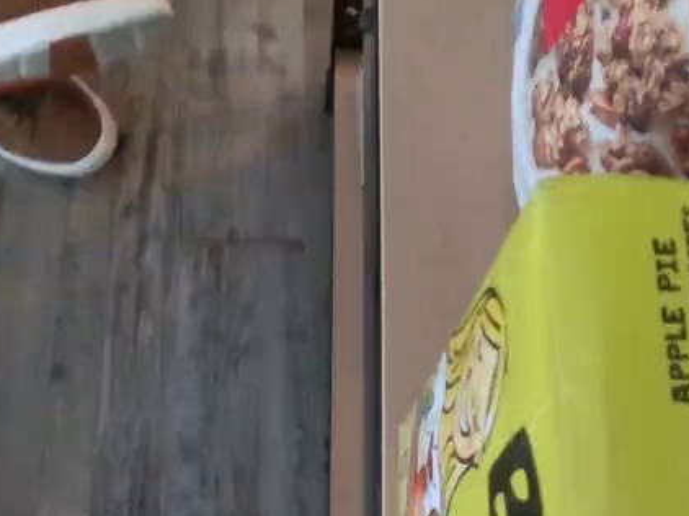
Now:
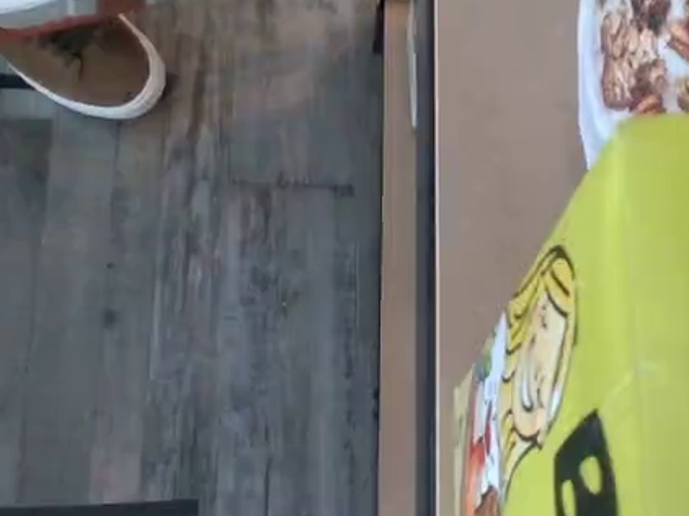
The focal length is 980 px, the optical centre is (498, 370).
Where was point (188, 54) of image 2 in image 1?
[140, 114]
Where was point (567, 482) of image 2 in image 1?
[499, 494]
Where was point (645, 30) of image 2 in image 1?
[570, 98]
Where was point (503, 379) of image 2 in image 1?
[444, 410]
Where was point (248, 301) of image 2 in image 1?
[199, 354]
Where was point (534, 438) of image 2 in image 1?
[471, 459]
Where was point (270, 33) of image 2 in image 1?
[221, 93]
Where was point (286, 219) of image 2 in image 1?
[237, 273]
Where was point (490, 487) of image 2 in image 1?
[432, 510]
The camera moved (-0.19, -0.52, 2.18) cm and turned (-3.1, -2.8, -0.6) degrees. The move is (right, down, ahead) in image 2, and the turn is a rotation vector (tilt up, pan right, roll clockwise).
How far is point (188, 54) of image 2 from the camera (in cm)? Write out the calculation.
In image 1: (140, 114)
Lens distortion: small
Without the rotation = (140, 114) rotated by (3.1, 2.8, 0.6) degrees = (191, 58)
Shift in y = 58 - 54 = 4 px, too small to triangulate
Depth by eye ≈ 110.4 cm
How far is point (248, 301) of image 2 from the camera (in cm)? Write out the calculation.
In image 1: (199, 354)
Lens distortion: small
Without the rotation = (199, 354) rotated by (3.1, 2.8, 0.6) degrees = (250, 299)
Shift in x = 250 - 248 = 2 px, too small to triangulate
Depth by eye ≈ 103.0 cm
